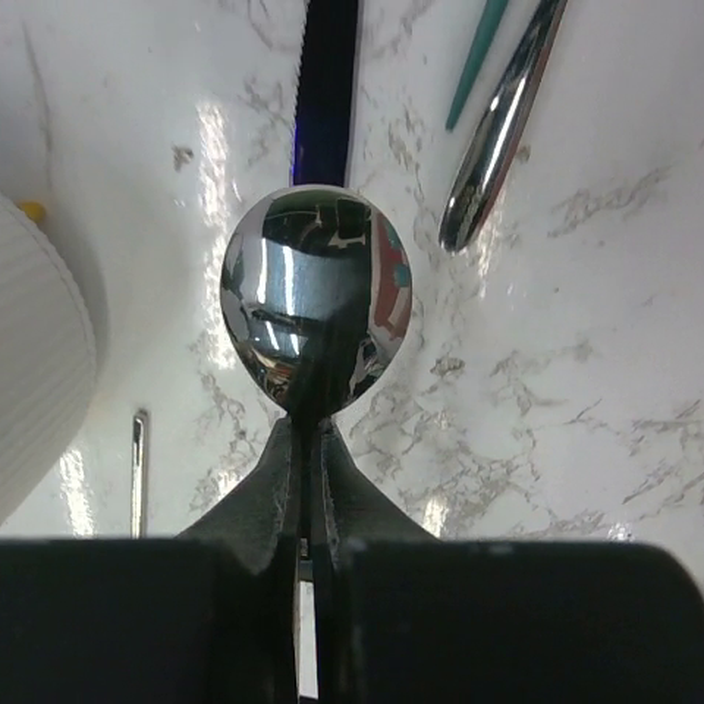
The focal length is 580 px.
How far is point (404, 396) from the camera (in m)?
0.237
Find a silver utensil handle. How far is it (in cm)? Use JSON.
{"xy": [489, 154], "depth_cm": 18.8}
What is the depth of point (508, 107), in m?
0.181
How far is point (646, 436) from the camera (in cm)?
22.6
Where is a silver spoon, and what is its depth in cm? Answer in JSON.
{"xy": [316, 285], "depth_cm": 11.9}
